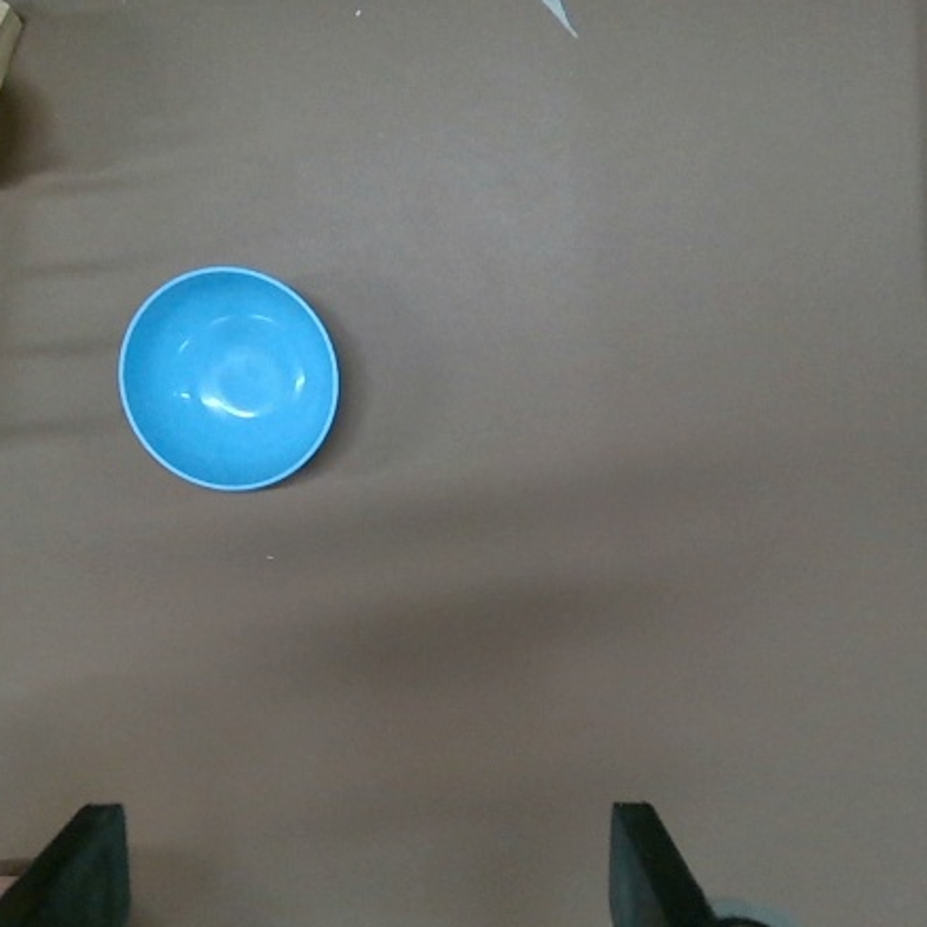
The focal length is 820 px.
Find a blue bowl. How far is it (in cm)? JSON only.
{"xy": [227, 354], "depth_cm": 52.9}
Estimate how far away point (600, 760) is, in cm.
59.1
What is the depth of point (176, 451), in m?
0.517
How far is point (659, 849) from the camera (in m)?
0.129
